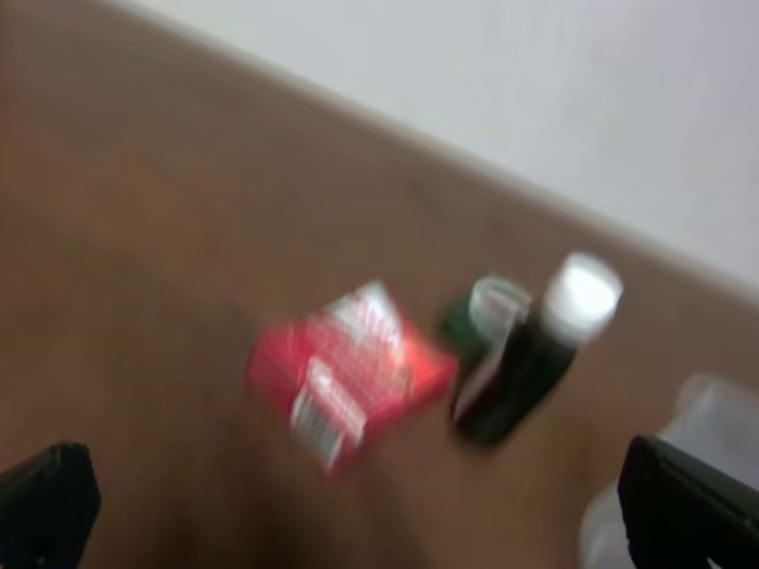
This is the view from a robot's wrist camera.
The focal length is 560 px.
[INFO] distance camera to the red box seen at x=347, y=367: 26.9 centimeters
[INFO] end effector tip to the white cap seen at x=585, y=287 distance: 19.5 centimeters
[INFO] lateral correction for the bottle seen at x=524, y=367: right
